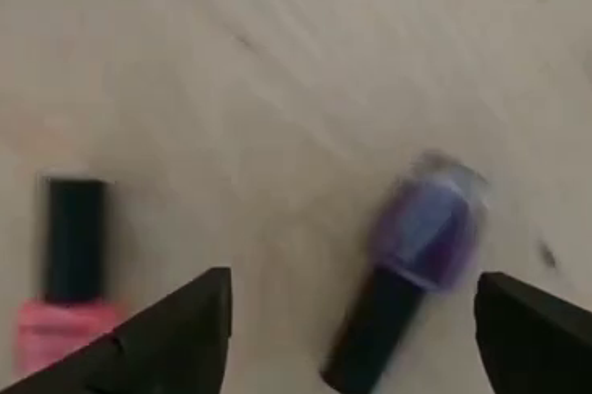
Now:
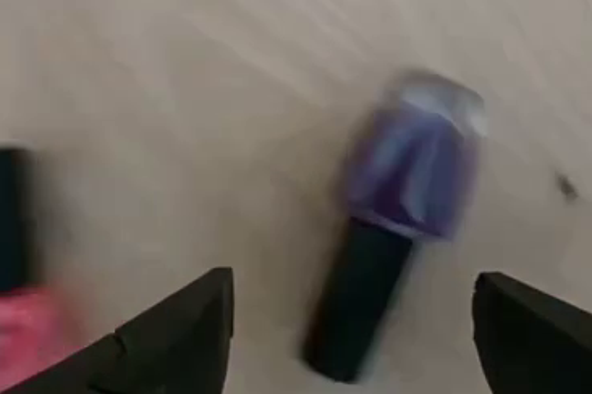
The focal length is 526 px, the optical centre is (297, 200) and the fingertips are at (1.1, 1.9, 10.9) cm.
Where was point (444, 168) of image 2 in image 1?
[454, 233]
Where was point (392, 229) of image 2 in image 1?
[408, 278]
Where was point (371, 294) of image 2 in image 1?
[385, 330]
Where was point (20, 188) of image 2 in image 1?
[103, 215]
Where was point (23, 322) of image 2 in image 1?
[92, 327]
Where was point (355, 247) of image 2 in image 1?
[376, 290]
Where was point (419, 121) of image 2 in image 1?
[436, 193]
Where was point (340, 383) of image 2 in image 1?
out of view
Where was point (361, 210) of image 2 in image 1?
[384, 260]
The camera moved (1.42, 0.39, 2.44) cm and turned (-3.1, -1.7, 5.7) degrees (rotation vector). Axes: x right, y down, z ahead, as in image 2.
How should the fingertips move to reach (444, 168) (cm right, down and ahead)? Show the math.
Same point in image 1: (454, 233)
Lens distortion: small
Corrected for the turn = (454, 233) rotated by (3.1, 1.7, -5.7) degrees = (472, 188)
Disparity in x = 472 − 444 = 28 px
Pixels from centre = 472 − 297 = 175 px
Depth = (focal length × move right − pixels from centre × move ahead) / disparity = (526 × 1.42 − 175 × 2.44) / 28 = (746.92 − 427) / 28 = 319.92 / 28 = 11.4 cm
Right of the camera = (x − centre x) × depth / focal length = (444 − 297) × 11.4 / 526 = 3.2 cm
Down from the camera = (y − centre y) × depth / focal length = (168 − 200) × 11.4 / 526 = -0.7 cm
Offset = (right, down, depth) − fingertips = (3.2, -0.7, 11.4) − (1.1, 1.9, 10.9) = (2.1, -2.6, 0.5) cm
Between the fingers? no
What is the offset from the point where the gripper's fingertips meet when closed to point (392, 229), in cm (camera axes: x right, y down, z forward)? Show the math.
Same point in image 1: (408, 278)
Lens distortion: small
Corrected for the turn = (408, 278) rotated by (3.1, 1.7, -5.7) degrees = (429, 237)
Disparity in x = 429 − 392 = 37 px
Pixels from centre = 429 − 297 = 132 px
Depth = (focal length × move right − pixels from centre × move ahead) / disparity = (526 × 1.42 − 132 × 2.44) / 37 = (746.92 − 322.08) / 37 = 424.84 / 37 = 11.5 cm
Right of the camera = (x − centre x) × depth / focal length = (392 − 297) × 11.5 / 526 = 2.1 cm
Down from the camera = (y − centre y) × depth / focal length = (229 − 200) × 11.5 / 526 = 0.6 cm
Offset = (right, down, depth) − fingertips = (2.1, 0.6, 11.5) − (1.1, 1.9, 10.9) = (1.0, -1.3, 0.6) cm
Between the fingers? maybe
